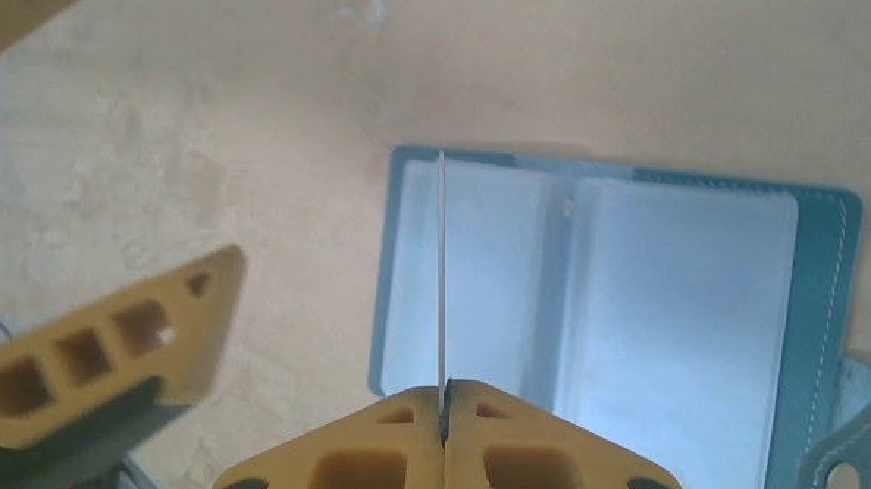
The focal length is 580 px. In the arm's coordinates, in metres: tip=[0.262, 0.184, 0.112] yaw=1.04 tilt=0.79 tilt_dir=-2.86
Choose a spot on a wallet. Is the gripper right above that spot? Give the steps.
Wallet: pixel (624, 295)
Where the gripper would land: (647, 328)
Error right in the picture ≈ -0.006 m
Error up in the picture ≈ 0.010 m
Picture right, in the arm's axes = (cos(yaw), sin(yaw)) = (cos(1.04), sin(1.04)) = (0.506, 0.862)
Picture up, in the arm's axes = (-sin(yaw), cos(yaw)) = (-0.862, 0.506)
Move = error right · picture right + error up · picture up = -0.006 · (0.506, 0.862) + 0.010 · (-0.862, 0.506) = (-0.012, 0.000) m
New position = tip + move = (0.262, 0.184) + (-0.012, 0.000) = (0.250, 0.184) m
Distance to move = √((-0.012)² + 0.000²) = 0.012 m
Lined up (within 0.02 m)? 0.012 < 0.02, so yes
